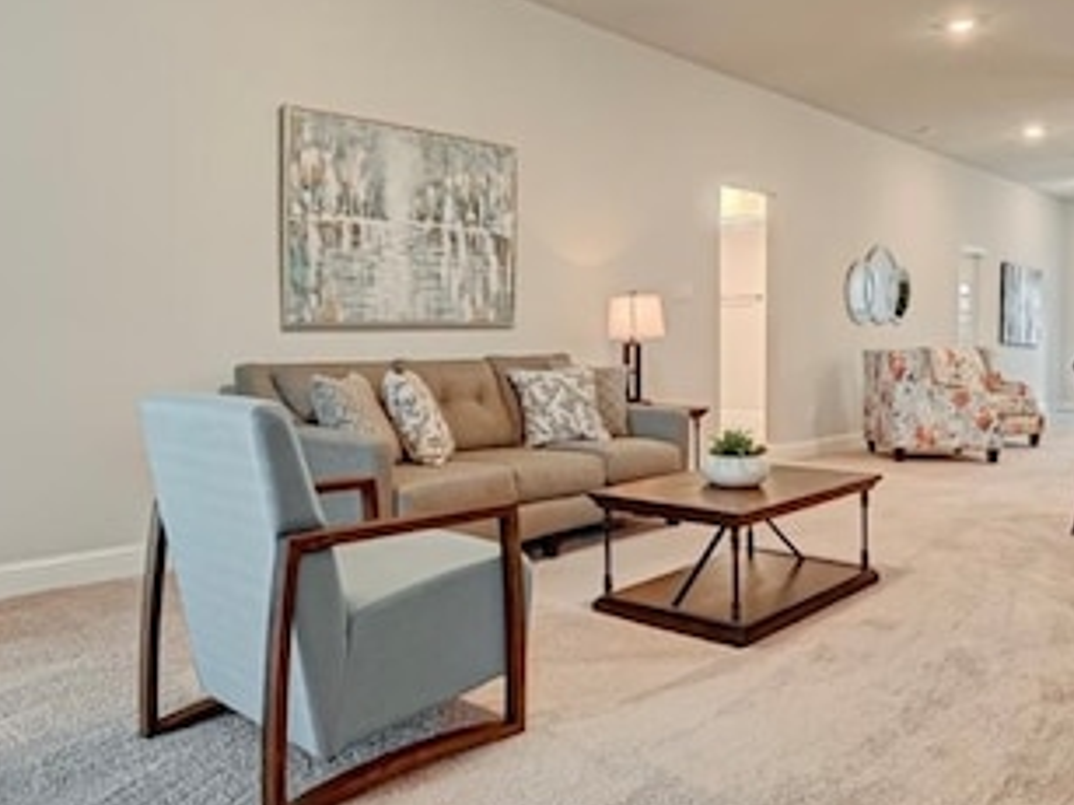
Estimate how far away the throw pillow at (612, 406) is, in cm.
551.2
